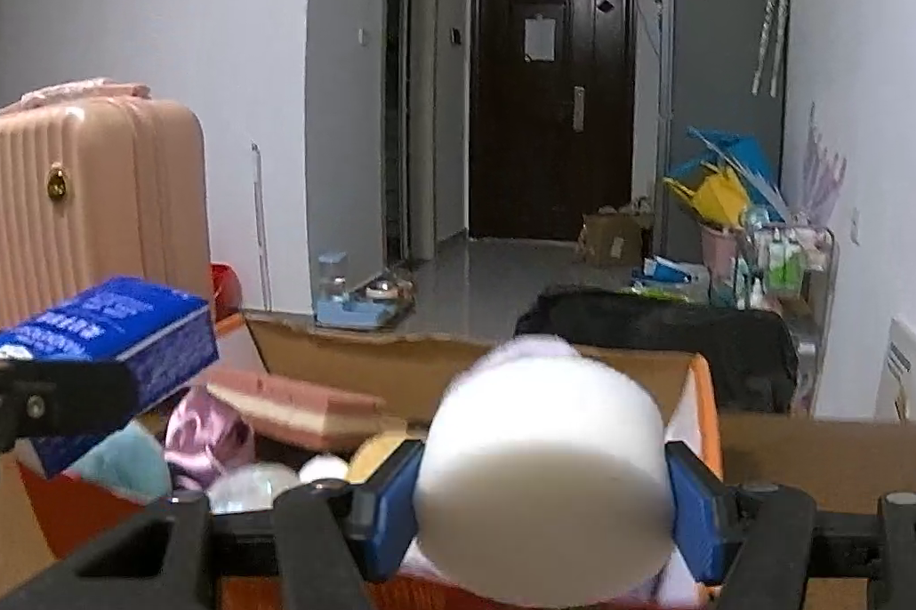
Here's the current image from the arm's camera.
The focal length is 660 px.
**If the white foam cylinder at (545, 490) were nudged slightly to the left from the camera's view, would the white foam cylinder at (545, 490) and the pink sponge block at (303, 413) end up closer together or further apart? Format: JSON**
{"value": "closer together"}

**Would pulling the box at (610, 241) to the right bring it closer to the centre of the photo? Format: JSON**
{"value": "no"}

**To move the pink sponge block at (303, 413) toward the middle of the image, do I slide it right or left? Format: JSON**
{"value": "right"}

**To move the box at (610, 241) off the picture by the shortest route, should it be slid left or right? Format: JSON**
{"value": "right"}

